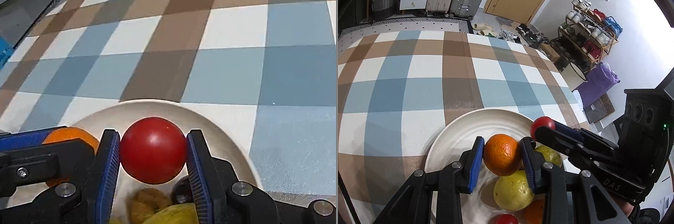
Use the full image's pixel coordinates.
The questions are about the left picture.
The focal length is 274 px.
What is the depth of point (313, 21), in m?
0.23
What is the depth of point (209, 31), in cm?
28.0
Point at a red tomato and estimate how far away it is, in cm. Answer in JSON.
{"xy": [153, 155], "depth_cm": 11.7}
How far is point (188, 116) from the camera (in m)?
0.19
